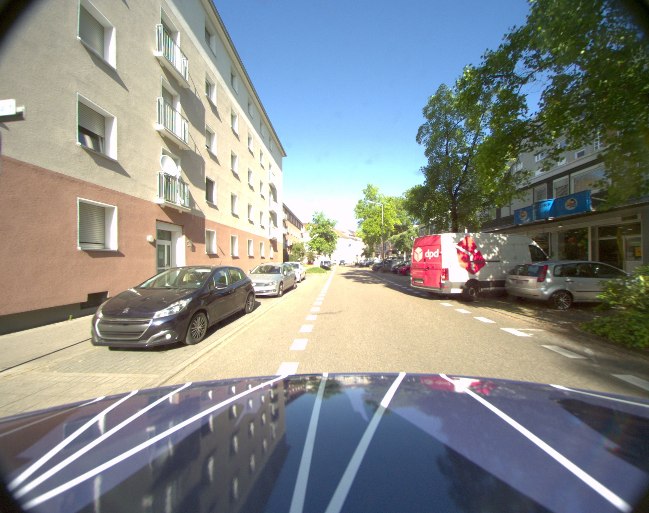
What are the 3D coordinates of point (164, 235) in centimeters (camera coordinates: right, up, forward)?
(-705, 104, 997)

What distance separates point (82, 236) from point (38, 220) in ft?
4.13

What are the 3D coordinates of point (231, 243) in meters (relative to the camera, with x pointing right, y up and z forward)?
(-6.44, 1.10, 15.66)

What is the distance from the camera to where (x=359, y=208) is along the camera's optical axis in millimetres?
38420

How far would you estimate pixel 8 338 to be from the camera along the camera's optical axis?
4921 mm

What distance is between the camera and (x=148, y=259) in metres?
8.36

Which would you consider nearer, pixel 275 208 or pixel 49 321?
pixel 49 321

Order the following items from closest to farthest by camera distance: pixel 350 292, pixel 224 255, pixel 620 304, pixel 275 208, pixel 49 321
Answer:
pixel 620 304
pixel 49 321
pixel 350 292
pixel 224 255
pixel 275 208

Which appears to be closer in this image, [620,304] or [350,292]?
[620,304]

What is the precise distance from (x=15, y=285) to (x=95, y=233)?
8.01 ft

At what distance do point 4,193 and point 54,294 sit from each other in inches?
94.7

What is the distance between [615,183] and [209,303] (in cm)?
1113

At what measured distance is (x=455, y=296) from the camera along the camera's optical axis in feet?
26.3

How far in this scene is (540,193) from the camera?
18.0 m

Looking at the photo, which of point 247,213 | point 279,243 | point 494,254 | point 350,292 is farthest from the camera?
point 279,243

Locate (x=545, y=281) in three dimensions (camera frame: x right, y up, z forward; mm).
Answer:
(6618, -660, 6846)

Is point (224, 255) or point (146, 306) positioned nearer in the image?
point (146, 306)

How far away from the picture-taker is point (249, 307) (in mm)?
6835

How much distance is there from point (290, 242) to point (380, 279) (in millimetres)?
32860

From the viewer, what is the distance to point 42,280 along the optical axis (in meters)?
5.38

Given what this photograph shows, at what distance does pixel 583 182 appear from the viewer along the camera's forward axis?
13649 mm

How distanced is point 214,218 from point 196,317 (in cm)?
994

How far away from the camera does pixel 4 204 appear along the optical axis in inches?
187
